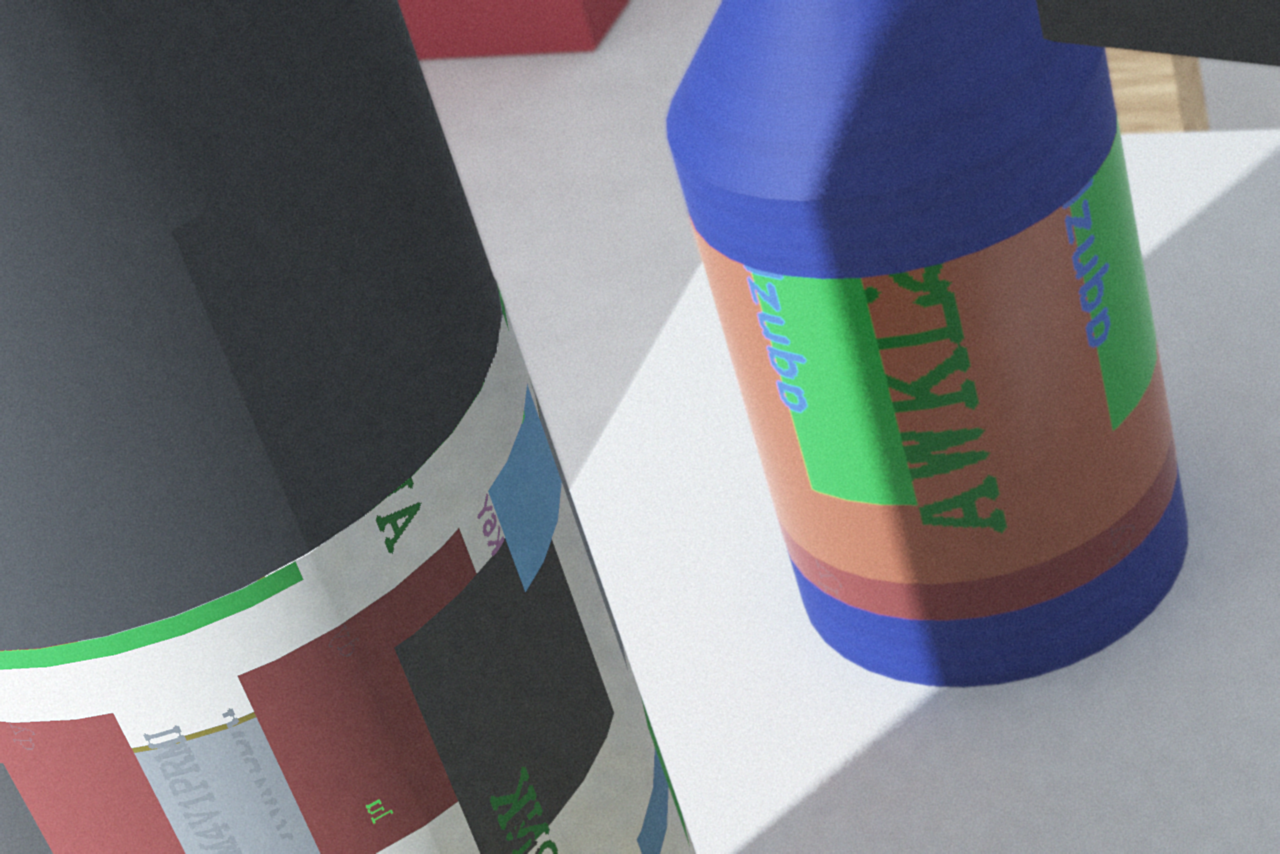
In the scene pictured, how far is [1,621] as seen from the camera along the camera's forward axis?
234 mm

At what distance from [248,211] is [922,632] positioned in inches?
8.56

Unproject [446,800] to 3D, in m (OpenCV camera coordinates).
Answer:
(-0.019, 0.038, 0.257)

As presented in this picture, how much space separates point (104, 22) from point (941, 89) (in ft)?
0.58

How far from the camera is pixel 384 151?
0.23 meters

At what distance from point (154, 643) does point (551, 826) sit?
2.11 inches

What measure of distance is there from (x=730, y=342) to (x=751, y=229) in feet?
0.11

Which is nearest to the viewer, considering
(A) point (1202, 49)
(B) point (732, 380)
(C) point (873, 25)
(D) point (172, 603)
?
(D) point (172, 603)

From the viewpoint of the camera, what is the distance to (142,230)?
0.21 metres

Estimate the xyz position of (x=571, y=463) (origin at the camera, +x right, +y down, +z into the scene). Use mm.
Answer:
(-46, 24, 1700)

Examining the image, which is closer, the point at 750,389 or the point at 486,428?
the point at 486,428

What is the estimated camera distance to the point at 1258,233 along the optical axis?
0.50 meters

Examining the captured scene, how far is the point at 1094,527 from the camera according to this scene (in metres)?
0.41

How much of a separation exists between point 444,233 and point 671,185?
67.86 inches

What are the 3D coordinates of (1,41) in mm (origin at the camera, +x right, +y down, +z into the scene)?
(-53, -32, 211)

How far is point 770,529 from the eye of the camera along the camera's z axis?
46.8 cm

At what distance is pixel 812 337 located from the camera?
0.39 meters

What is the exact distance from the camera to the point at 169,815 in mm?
248

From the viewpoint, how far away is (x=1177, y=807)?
388 mm

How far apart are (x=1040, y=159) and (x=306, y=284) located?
0.17 metres

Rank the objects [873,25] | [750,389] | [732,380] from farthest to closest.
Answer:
[732,380]
[750,389]
[873,25]

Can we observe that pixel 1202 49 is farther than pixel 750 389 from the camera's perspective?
No

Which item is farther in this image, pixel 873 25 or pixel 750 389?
pixel 750 389
